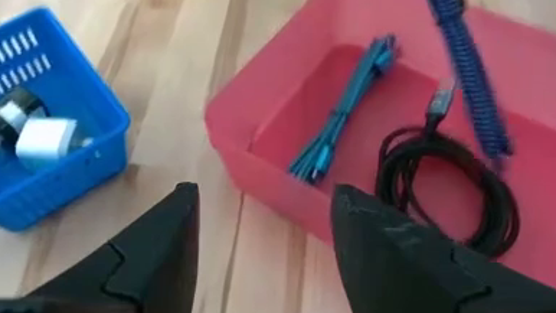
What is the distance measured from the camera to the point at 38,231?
30.2cm

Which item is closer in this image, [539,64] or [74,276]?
[74,276]

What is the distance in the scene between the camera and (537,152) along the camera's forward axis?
0.343 meters

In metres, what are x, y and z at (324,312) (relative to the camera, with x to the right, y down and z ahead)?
(0.026, 0.089, 0.281)

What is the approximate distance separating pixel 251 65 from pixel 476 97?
0.138m

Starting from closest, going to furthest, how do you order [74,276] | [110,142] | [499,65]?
[74,276], [110,142], [499,65]

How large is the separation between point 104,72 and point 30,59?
0.060 metres

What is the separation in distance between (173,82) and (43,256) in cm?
16.4

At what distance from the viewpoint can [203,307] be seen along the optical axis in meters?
0.280

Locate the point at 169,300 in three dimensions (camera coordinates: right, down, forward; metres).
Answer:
(-0.017, 0.022, 0.073)

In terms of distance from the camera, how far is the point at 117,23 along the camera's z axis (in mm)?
413

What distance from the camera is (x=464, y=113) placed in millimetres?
360

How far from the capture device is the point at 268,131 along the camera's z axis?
34.9 centimetres

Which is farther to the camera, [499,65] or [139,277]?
[499,65]

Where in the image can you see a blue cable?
(344, 111)

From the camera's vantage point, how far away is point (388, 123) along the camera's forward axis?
35.4 cm

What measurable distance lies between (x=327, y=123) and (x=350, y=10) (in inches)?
4.14

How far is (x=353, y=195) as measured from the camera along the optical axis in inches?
4.00
